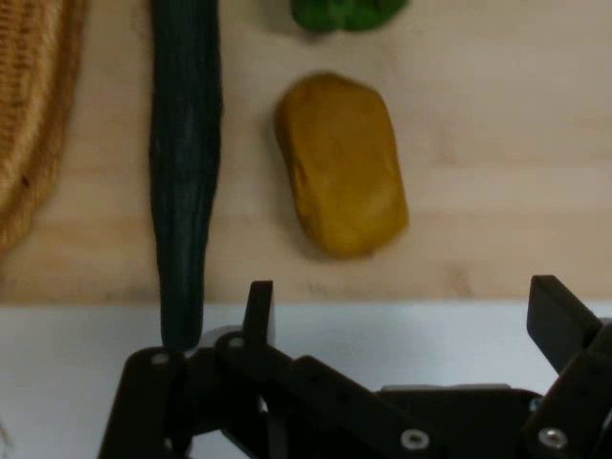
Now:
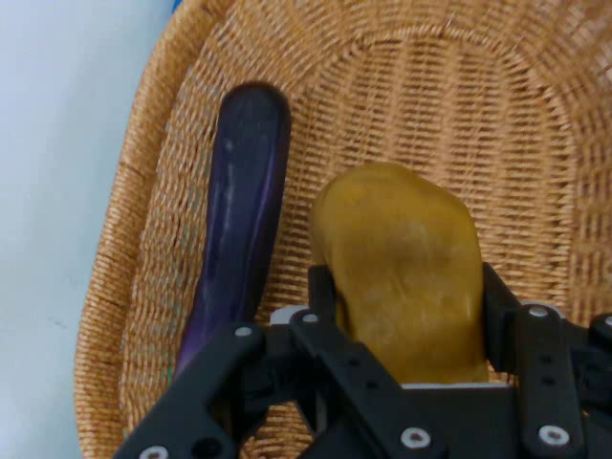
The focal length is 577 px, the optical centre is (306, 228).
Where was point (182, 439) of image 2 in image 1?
on the gripper
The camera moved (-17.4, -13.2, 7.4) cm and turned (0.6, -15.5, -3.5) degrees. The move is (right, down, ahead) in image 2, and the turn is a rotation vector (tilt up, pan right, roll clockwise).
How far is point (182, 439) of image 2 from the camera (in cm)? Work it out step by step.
In image 1: it moves with the camera, so can't triangulate
Estimated depth ~ 10.2 cm
